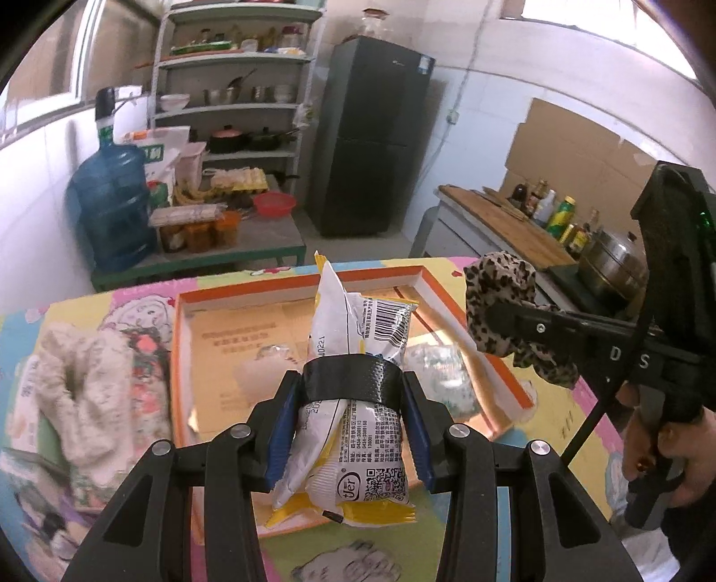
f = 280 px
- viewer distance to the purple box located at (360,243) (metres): purple box not visible
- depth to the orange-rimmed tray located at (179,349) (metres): 0.21
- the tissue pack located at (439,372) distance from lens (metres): 0.23
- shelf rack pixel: (232,107)
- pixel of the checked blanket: not in view
